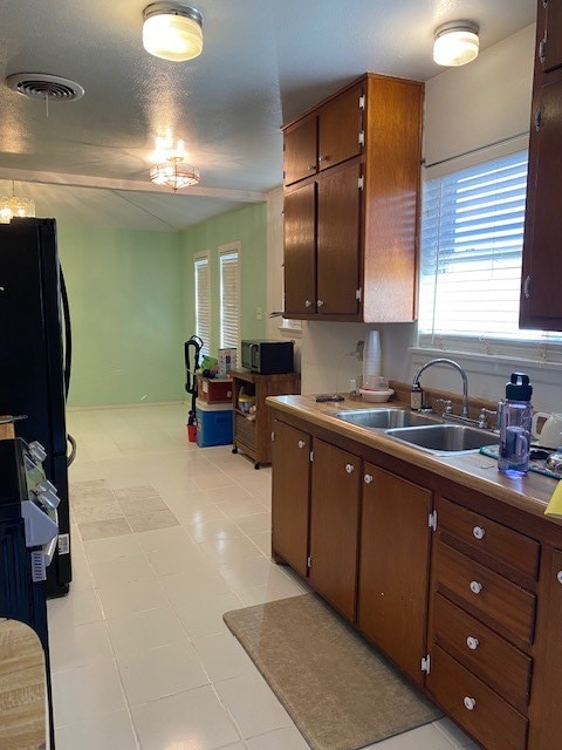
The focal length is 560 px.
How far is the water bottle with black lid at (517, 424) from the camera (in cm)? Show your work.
Edge pixels: (516, 372), (515, 476)
Physical size ~ 32.1 cm
Size in the image = sqrt((516 - 515)**2 + (476 - 372)**2) = 104 px
Distance = focal length * physical size / size in the image = 560 * 32.1 / 104 = 172.8 cm
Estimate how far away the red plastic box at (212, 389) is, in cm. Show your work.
Edge pixels: (197, 391), (232, 391)
Physical size ~ 34.5 cm
Size in the image = 232 - 197 = 35 px
Distance = focal length * physical size / size in the image = 560 * 34.5 / 35 = 552.0 cm
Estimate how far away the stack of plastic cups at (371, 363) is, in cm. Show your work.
Edge pixels: (371, 330), (371, 389)
Physical size ~ 32.4 cm
Size in the image = 389 - 330 = 59 px
Distance = focal length * physical size / size in the image = 560 * 32.4 / 59 = 307.5 cm
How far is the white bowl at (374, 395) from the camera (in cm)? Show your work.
Edge pixels: (359, 393), (394, 393)
Physical size ~ 18.1 cm
Size in the image = 394 - 359 = 35 px
Distance = focal length * physical size / size in the image = 560 * 18.1 / 35 = 289.6 cm
